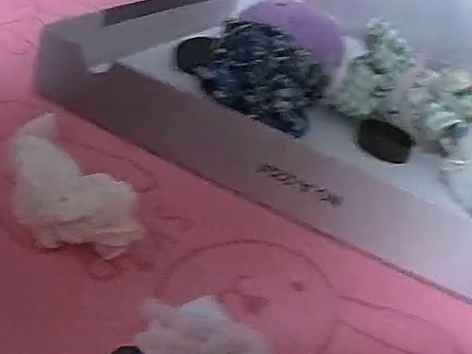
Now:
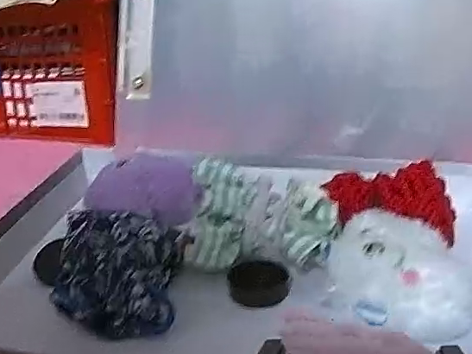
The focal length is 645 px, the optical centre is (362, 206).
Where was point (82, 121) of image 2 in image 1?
out of view
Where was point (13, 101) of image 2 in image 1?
out of view
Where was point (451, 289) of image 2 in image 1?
out of view
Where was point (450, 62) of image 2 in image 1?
out of view
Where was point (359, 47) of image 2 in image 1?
out of view
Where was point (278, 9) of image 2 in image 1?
out of view
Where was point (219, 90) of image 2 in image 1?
out of view
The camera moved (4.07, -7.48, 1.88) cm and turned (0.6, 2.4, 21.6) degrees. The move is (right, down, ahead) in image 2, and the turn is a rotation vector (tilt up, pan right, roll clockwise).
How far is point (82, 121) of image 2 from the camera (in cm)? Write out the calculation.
Same point in image 1: out of view, so can't triangulate
Estimated depth ~ 54.7 cm
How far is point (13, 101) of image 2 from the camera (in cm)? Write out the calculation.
Same point in image 1: out of view, so can't triangulate
Estimated depth ~ 55.4 cm
